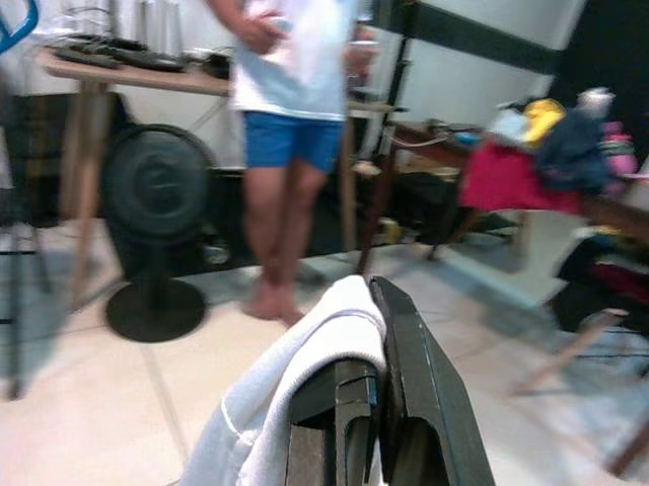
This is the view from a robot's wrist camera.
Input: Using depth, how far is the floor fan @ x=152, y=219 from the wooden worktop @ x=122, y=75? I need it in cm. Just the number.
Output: 36.6
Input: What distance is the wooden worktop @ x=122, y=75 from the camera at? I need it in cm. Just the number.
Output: 102.6
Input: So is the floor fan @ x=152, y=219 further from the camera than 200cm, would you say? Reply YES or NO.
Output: NO.
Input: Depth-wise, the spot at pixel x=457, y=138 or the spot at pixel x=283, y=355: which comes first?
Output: spot at pixel x=283, y=355
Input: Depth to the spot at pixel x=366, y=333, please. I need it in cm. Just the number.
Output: 7.8
